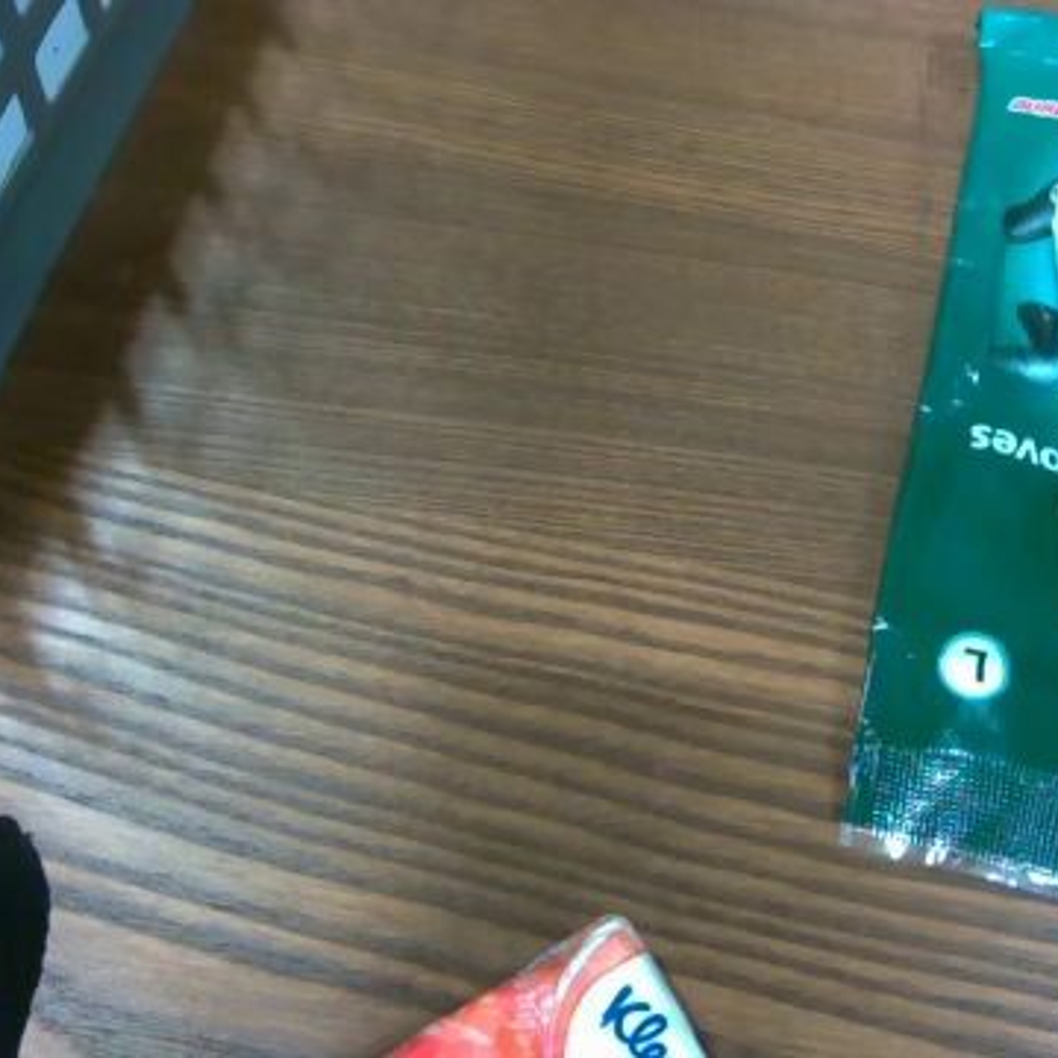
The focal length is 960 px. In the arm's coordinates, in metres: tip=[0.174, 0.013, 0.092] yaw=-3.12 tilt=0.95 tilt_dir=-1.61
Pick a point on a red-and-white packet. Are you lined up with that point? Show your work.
Red-and-white packet: at (586, 1009)
Where the gripper would land, going straight down: (531, 952)
Offset right in the picture ≈ 0.010 m
Offset up in the picture ≈ -0.010 m
Picture right, in the arm's axes = (cos(yaw), sin(yaw)) = (cos(-3.12), sin(-3.12)) = (-1.000, -0.022)
Picture up, in the arm's axes = (-sin(yaw), cos(yaw)) = (0.022, -1.000)
Move = offset right * picture right + offset up * picture up = 0.010 * (-1.000, -0.022) + (-0.010) * (0.022, -1.000) = (-0.010, 0.010) m
Target = tip + move = (0.174, 0.013) + (-0.010, 0.010) = (0.164, 0.023) m
Distance to move = sqrt((-0.010)^2 + 0.010^2) = 0.014 m
Lined up (within 0.02 m)? 0.014 < 0.02, so yes
